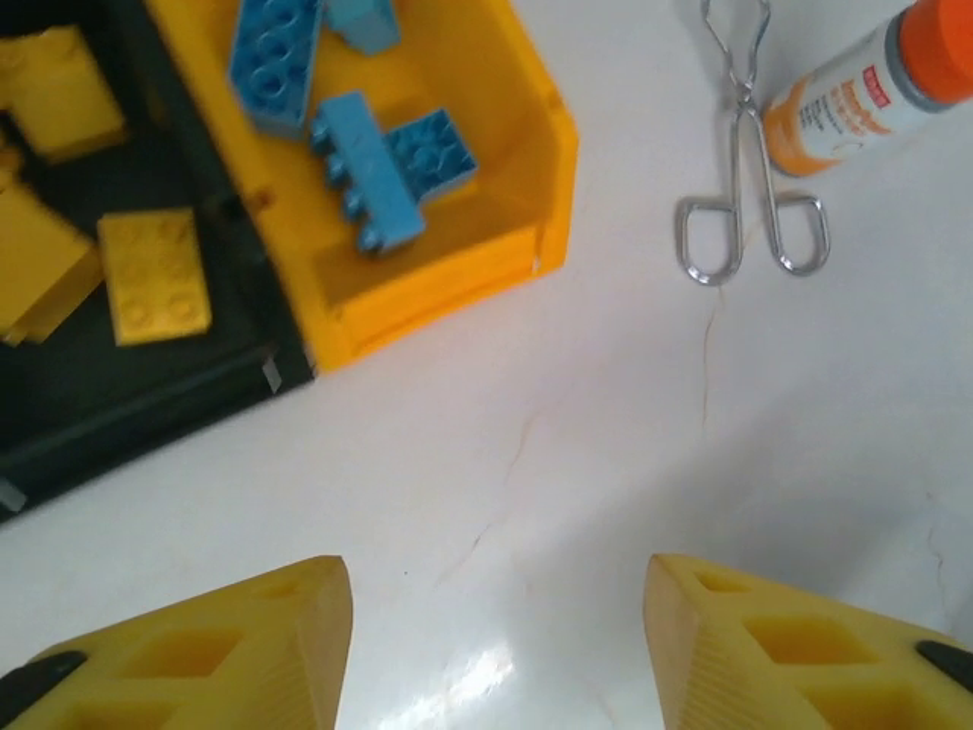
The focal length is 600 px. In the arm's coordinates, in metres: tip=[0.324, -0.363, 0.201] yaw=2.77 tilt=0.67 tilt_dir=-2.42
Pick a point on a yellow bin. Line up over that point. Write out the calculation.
Yellow bin: pixel (458, 291)
Going straight down, the gripper lands at: (355, 499)
Offset right in the image ≈ 0.036 m
Offset up in the image ≈ 0.086 m
Image right, in the arm's axes = (cos(yaw), sin(yaw)) = (cos(2.77), sin(2.77)) = (-0.932, 0.363)
Image up, in the arm's axes = (-sin(yaw), cos(yaw)) = (-0.363, -0.932)
Move = offset right · image right + offset up · image up = 0.036 · (-0.932, 0.363) + 0.086 · (-0.363, -0.932) = (-0.065, -0.067) m
New position = tip + move = (0.324, -0.363) + (-0.065, -0.067) = (0.259, -0.430) m
Length of the move = √((-0.065)² + (-0.067)²) = 0.093 m
Already lined up (within 0.02 m)? 0.093 ≥ 0.02, so no
